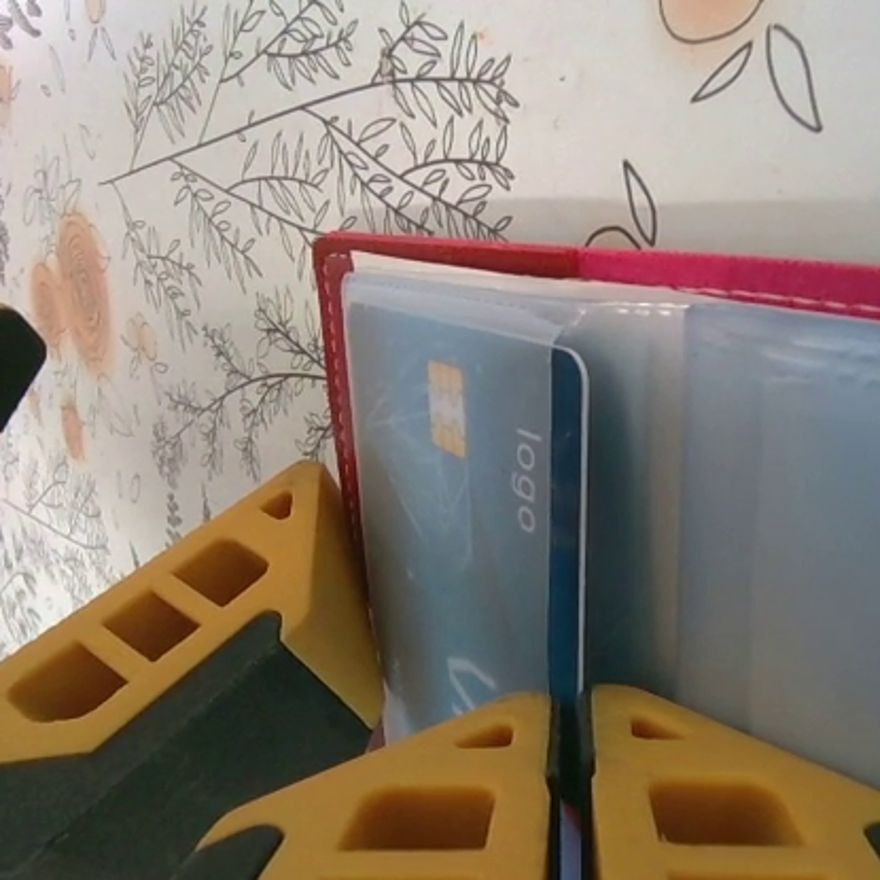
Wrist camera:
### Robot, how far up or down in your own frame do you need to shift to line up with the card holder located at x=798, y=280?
5.1 centimeters up

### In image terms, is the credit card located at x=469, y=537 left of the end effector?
yep

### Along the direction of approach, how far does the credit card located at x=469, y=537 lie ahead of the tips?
about 2.0 centimeters

